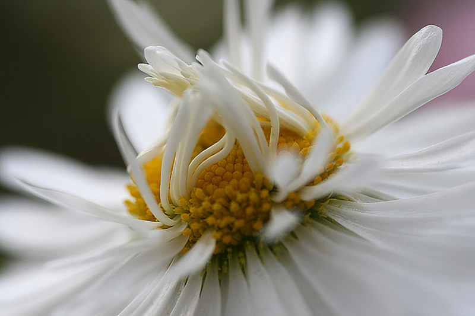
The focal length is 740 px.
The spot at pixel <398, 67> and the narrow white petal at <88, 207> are 2.5 cm apart.
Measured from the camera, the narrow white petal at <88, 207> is 5.2 cm away.
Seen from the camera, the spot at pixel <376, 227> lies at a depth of 5.0 cm.
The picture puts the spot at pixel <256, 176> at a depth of 5.2 cm.
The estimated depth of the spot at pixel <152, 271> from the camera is 5.4 cm.
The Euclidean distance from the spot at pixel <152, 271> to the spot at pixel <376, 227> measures 1.7 cm.
